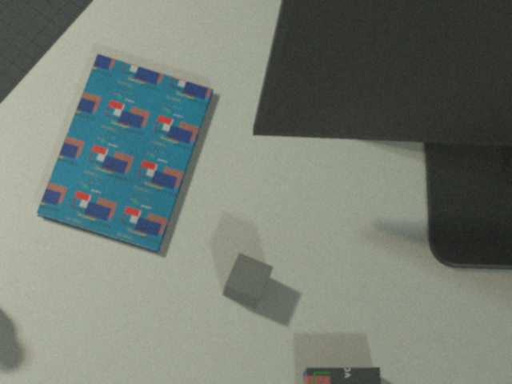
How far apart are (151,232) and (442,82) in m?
0.349

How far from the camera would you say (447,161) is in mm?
1264

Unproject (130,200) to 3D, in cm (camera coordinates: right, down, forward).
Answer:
(-12.5, 0.8, 121.7)

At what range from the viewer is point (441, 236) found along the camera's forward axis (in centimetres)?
123.5

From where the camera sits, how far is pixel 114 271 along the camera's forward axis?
3.943 feet

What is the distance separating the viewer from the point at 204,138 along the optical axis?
1.259 metres

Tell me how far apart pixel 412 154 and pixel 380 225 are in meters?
0.087

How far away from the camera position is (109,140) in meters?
1.237

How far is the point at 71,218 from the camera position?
1.205m

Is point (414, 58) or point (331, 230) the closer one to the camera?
point (414, 58)

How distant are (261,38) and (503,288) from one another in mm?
364

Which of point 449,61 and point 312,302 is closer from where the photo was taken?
point 449,61

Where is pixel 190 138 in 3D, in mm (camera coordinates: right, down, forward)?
(-66, -55, 1246)

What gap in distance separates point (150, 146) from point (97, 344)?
208mm

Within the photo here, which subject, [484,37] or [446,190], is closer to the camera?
[484,37]

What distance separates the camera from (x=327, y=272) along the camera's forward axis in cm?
122.1

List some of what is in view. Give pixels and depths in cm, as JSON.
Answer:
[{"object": "block", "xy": [247, 281], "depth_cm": 117.3}]

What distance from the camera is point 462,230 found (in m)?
1.239
